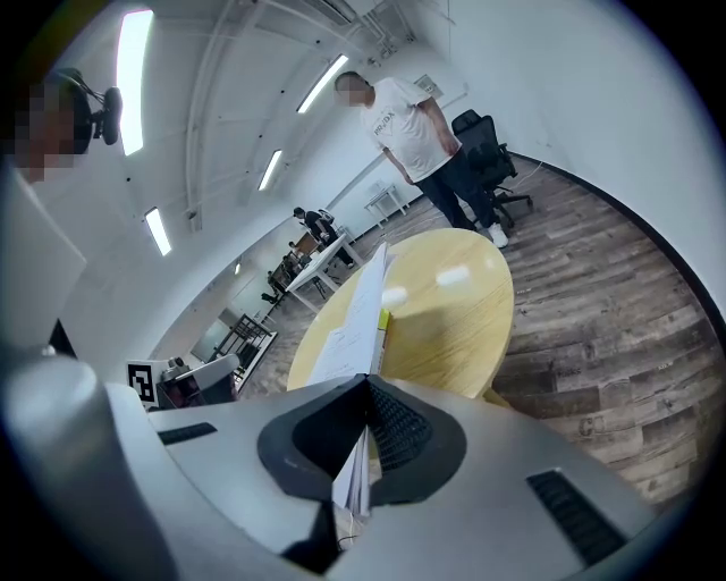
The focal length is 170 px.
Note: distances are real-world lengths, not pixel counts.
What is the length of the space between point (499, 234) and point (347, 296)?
132.3 cm

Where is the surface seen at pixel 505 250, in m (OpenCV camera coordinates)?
(1.043, -0.320, 1.078)

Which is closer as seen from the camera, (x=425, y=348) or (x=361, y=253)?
(x=425, y=348)

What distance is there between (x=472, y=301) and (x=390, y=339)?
13.9 cm

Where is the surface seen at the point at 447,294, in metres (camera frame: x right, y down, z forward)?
(0.126, 0.003, 0.257)

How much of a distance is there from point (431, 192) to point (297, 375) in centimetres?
139.3

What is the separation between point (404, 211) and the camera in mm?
3664

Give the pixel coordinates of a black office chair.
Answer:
(482, 136)

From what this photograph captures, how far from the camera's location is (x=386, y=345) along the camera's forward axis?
0.28 metres

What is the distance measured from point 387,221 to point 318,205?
220.6cm

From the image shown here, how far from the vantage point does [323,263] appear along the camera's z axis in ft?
5.07

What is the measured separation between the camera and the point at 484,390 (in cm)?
13.9

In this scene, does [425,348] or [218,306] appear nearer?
[425,348]

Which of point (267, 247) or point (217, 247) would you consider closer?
point (217, 247)

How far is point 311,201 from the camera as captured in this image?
186.01 inches

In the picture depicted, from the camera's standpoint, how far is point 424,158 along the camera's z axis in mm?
938

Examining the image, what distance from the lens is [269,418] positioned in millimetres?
62

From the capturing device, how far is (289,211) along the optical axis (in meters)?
4.87
